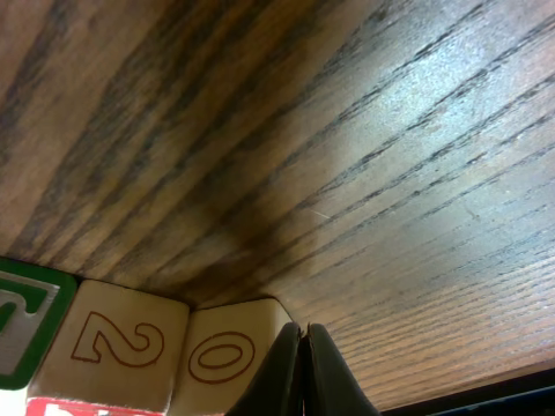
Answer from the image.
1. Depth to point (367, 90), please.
About 2.5 inches.
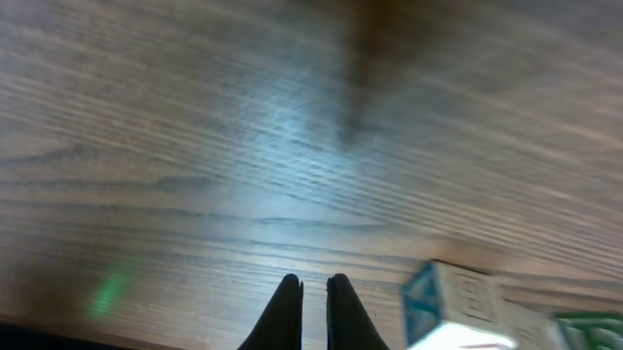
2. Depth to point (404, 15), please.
About 3.2 inches.
